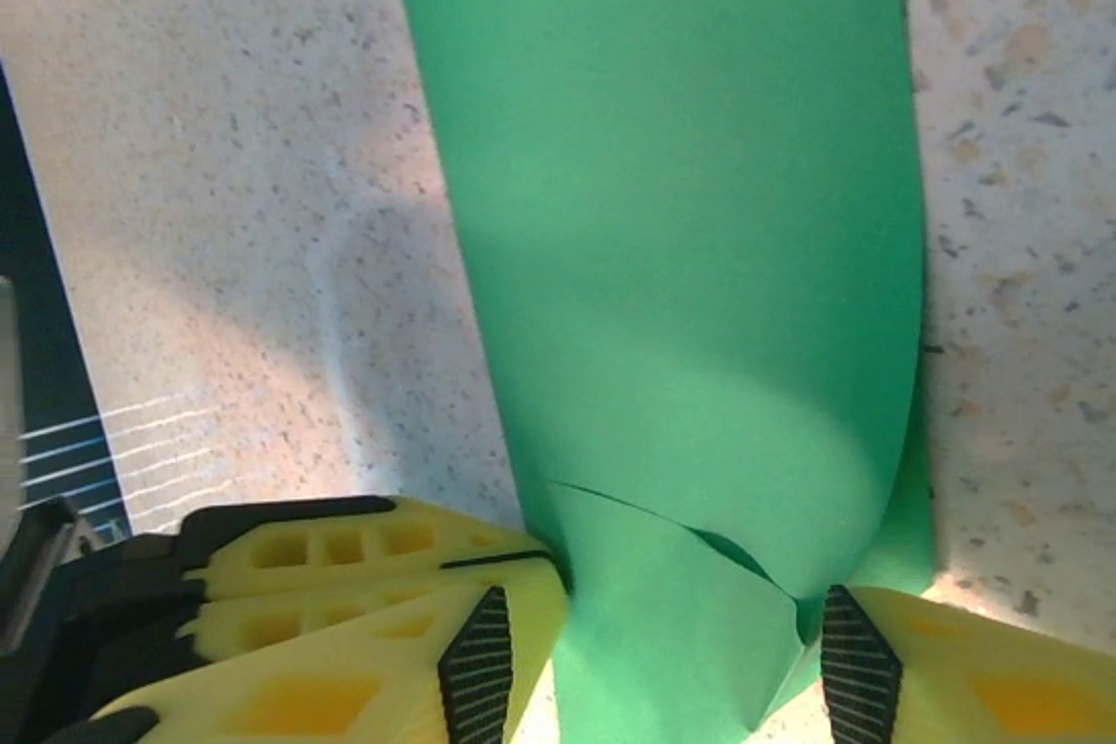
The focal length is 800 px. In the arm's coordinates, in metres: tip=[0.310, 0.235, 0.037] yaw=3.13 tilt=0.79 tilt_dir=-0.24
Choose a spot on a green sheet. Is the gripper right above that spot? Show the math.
Green sheet: at (662, 56)
Going straight down, the gripper lands at: (811, 527)
Gap right in the image ≈ -0.027 m
Gap up in the image ≈ 0.064 m
Image right, in the arm's axes = (cos(yaw), sin(yaw)) = (cos(3.13), sin(3.13)) = (-1.000, 0.012)
Image up, in the arm's axes = (-sin(yaw), cos(yaw)) = (-0.012, -1.000)
Move = gap right × image right + gap up × image up = -0.027 × (-1.000, 0.012) + 0.064 × (-0.012, -1.000) = (0.026, -0.064) m
New position = tip + move = (0.310, 0.235) + (0.026, -0.064) = (0.336, 0.171) m
Distance to move = √(0.026² + (-0.064)²) = 0.069 m
Lined up (within 0.02 m)? 0.069 ≥ 0.02, so no
